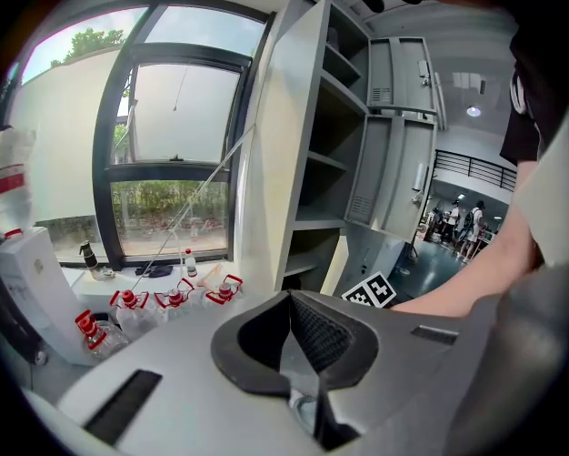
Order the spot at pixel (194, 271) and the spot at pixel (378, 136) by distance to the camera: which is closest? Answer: The spot at pixel (378, 136).
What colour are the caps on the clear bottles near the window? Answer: The caps on the bottles are red.
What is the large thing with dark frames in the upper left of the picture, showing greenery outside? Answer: A window.
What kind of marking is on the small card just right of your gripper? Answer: Black and white square marker patterns.
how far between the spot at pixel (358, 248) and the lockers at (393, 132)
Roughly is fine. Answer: Approximately 57 cm.
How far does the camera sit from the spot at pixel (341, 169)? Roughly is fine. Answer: Approximately 52 cm.
